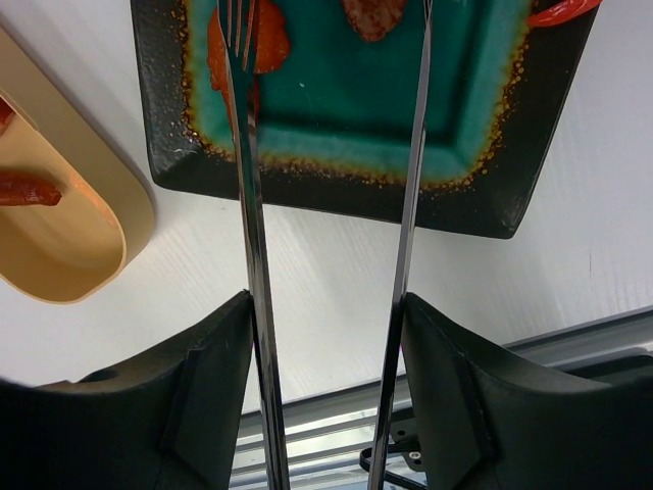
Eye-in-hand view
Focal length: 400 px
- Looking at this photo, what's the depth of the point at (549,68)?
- 0.180 metres.
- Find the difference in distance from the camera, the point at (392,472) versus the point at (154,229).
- 0.077 metres.
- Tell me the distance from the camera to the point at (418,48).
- 0.193 metres.
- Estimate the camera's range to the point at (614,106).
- 0.204 metres.
